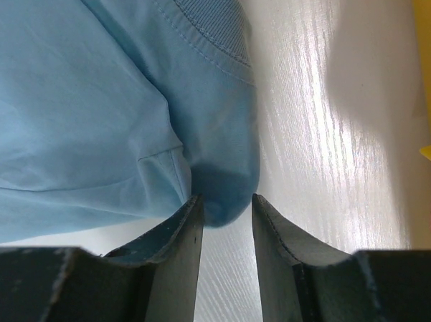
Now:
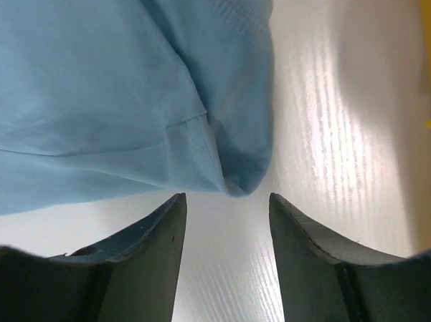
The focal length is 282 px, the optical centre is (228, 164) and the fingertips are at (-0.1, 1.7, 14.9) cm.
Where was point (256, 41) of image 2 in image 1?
[234, 73]
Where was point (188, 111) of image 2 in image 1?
[159, 145]
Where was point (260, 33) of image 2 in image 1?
[239, 66]
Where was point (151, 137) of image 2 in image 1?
[127, 170]
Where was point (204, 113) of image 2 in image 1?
[179, 145]
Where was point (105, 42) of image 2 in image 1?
[74, 74]
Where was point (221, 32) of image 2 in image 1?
[196, 64]
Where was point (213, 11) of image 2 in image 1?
[185, 42]
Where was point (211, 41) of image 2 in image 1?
[187, 70]
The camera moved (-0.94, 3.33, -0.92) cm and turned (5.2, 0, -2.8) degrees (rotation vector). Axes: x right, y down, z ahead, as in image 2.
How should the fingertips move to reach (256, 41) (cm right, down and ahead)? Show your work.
Same point in image 1: (234, 73)
Lens distortion: small
Corrected for the turn = (234, 73) rotated by (-5.2, 0, 2.8) degrees = (238, 101)
Disparity in y = 101 - 41 = 60 px
Pixels from centre = 101 - 164 = -63 px
Depth = (focal length × move down - pixels from centre × move ahead) / disparity = (282 × 3.33 - (-63) × (-0.92)) / 60 = (939.06 - 57.96) / 60 = 881.1 / 60 = 14.7 cm
Right of the camera = (x - centre x) × depth / focal length = (256 - 228) × 14.7 / 282 = 1.5 cm
Down from the camera = (y - centre y) × depth / focal length = (41 - 164) × 14.7 / 282 = -6.4 cm
From the fingertips = (right, down, depth) - fingertips = (1.5, -6.4, 14.7) - (-0.1, 1.7, 14.9) = (1.6, -8.1, -0.2) cm
Between the fingers? no
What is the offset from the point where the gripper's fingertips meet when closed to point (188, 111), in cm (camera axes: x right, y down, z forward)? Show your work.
Same point in image 1: (159, 145)
Lens distortion: small
Corrected for the turn = (159, 145) rotated by (-5.2, 0, 2.8) degrees = (160, 167)
Disparity in y = 167 - 111 = 56 px
Pixels from centre = 167 - 164 = 3 px
Depth = (focal length × move down - pixels from centre × move ahead) / disparity = (282 × 3.33 - 3 × (-0.92)) / 56 = (939.06 - (-2.76)) / 56 = 941.82 / 56 = 16.8 cm
Right of the camera = (x - centre x) × depth / focal length = (188 - 228) × 16.8 / 282 = -2.4 cm
Down from the camera = (y - centre y) × depth / focal length = (111 - 164) × 16.8 / 282 = -3.2 cm
From the fingertips = (right, down, depth) - fingertips = (-2.4, -3.2, 16.8) - (-0.1, 1.7, 14.9) = (-2.3, -4.9, 1.9) cm
Between the fingers? no
